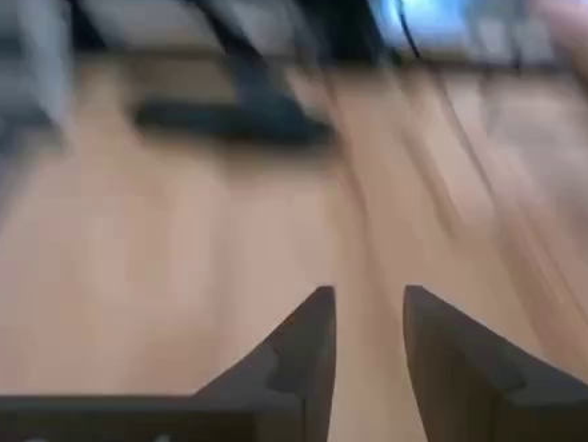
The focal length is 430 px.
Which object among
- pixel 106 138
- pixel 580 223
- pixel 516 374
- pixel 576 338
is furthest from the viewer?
pixel 106 138

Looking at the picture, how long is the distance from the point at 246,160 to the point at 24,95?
307 millimetres

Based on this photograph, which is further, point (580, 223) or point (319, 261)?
point (580, 223)

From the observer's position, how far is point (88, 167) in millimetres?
462

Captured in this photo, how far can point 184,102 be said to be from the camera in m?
0.51

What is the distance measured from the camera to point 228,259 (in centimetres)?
37.2

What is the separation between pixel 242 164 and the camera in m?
0.47

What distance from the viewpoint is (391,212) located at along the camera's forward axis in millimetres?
419

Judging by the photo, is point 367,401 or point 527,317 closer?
point 367,401

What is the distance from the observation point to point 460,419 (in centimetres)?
6.9

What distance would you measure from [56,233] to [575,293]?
454mm

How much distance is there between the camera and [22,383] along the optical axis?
0.29 m

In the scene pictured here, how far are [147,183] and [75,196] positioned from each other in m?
0.07

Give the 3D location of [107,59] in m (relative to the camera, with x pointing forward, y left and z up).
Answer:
(0.619, 0.256, 0.223)

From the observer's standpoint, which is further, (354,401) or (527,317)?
(527,317)

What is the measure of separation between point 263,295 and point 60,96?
0.38m

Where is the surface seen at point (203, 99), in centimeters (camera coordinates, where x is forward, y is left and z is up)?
(50.9, 10.3, 14.0)

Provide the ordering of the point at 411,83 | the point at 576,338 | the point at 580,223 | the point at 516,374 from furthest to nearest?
the point at 411,83, the point at 580,223, the point at 576,338, the point at 516,374

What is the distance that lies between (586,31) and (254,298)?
0.35 meters

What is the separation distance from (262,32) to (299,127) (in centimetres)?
29.0

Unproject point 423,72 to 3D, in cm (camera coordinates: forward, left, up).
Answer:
(65.7, -20.3, 23.1)

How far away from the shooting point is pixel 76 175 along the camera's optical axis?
1.483 ft

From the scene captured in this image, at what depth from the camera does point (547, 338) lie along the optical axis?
317 mm
